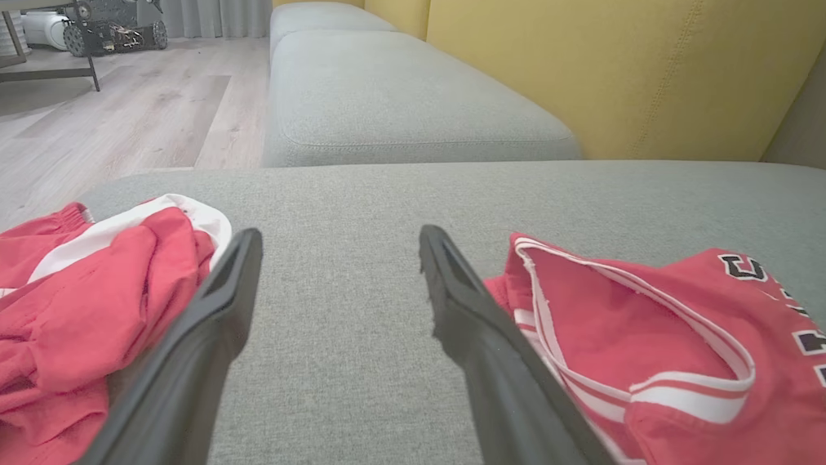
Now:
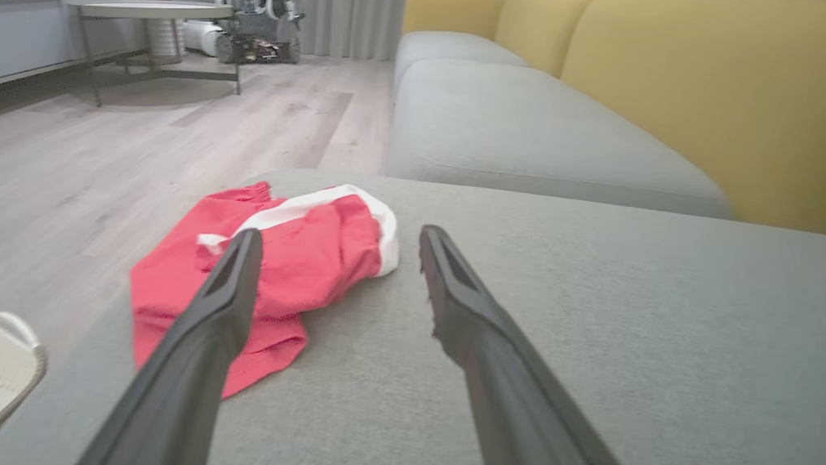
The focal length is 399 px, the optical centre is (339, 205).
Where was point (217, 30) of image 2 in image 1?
[63, 20]
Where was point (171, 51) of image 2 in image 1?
[10, 51]
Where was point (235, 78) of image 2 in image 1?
[91, 72]
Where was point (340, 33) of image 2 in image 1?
[209, 12]
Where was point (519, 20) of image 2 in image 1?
out of view
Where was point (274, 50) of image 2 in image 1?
[136, 36]
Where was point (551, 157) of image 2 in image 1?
[415, 121]
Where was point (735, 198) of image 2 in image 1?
[583, 136]
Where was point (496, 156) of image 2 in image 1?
[362, 128]
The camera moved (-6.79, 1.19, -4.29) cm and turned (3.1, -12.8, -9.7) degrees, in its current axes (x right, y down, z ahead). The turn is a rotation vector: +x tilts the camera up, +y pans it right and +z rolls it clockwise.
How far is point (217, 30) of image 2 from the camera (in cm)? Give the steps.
Same point in image 1: (63, 20)
Lens distortion: too large to triangulate
Depth by eye ≈ 316.9 cm
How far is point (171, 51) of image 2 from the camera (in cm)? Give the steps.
Same point in image 1: (10, 51)
Lens distortion: too large to triangulate
Depth by eye ≈ 299.0 cm
